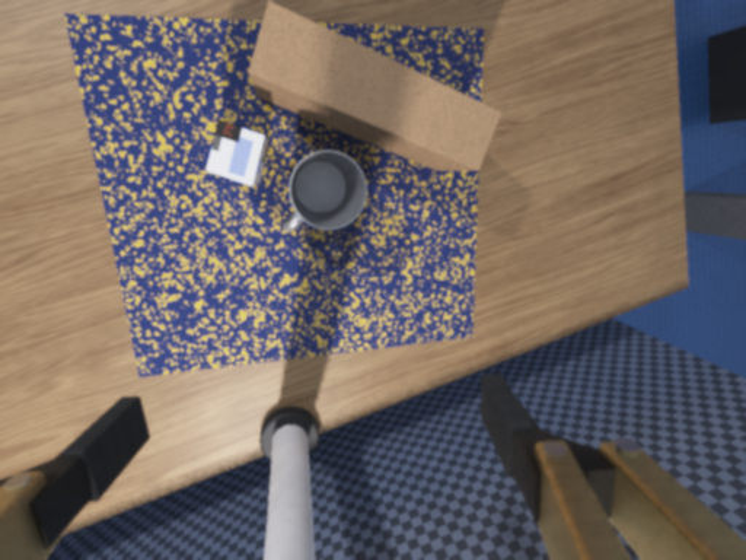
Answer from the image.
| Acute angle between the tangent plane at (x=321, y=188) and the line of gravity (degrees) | 90 |
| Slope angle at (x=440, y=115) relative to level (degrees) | 0 |
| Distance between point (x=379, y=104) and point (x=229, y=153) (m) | 0.160 |
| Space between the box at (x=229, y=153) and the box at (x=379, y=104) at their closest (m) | 0.047 |
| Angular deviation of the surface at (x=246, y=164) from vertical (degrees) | 90 |
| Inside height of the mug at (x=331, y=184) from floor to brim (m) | 0.105 |
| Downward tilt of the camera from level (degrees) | 71 |
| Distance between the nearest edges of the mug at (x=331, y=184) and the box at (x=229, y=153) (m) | 0.035 |
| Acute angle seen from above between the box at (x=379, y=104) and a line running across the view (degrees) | 20 |
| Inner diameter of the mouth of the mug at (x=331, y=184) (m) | 0.083 |
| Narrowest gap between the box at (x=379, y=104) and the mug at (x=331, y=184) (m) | 0.035 |
